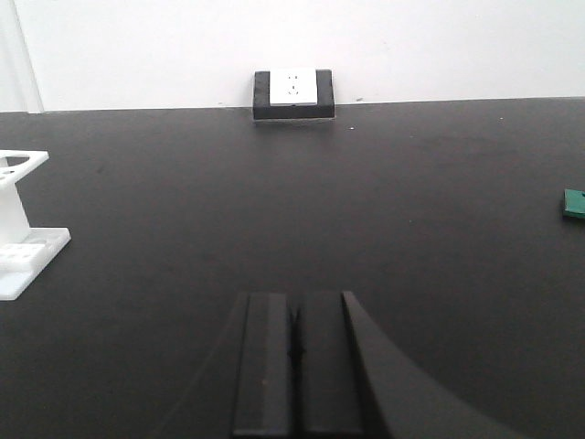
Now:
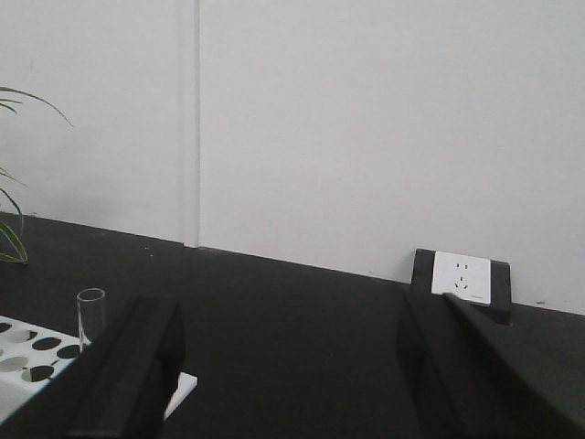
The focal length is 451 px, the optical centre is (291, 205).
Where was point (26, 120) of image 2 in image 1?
out of view
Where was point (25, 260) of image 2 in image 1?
out of view
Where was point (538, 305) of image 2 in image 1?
[358, 102]
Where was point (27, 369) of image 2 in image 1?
out of view
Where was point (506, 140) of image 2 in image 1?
out of view
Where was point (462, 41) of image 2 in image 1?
out of view
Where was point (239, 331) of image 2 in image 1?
[99, 159]
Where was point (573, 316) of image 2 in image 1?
[383, 104]
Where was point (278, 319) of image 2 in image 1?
[135, 146]
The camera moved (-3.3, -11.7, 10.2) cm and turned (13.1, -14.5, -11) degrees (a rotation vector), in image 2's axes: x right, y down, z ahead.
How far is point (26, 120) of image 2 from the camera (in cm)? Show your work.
Match in image 1: out of view, so can't triangulate
Depth ≈ 97.8 cm
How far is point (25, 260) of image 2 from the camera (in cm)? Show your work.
Match in image 1: out of view, so can't triangulate
Depth ≈ 79.1 cm
